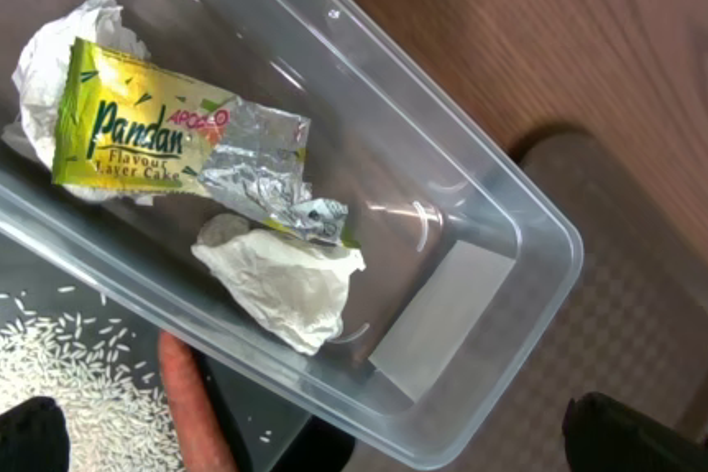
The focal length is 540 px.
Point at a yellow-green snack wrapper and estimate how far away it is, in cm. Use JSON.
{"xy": [142, 117], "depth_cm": 22.3}
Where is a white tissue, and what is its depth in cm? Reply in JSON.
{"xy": [281, 273], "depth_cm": 26.2}
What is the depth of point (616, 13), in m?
0.357
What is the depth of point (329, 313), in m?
0.273
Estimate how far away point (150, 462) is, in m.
0.292
